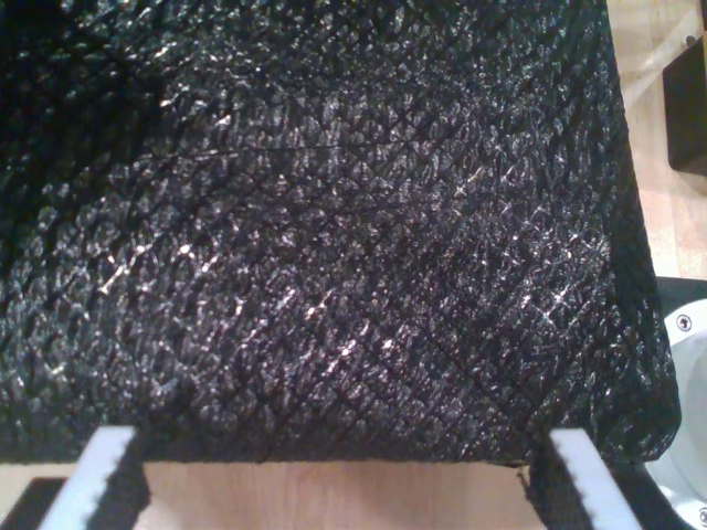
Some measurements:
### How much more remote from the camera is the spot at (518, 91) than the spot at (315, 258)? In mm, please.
43 millimeters

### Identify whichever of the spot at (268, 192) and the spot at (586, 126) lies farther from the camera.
the spot at (586, 126)

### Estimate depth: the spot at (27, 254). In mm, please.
210 millimeters

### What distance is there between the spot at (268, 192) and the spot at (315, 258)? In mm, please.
28 millimeters

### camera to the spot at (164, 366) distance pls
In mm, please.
210 millimeters

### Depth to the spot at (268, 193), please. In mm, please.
232 millimeters

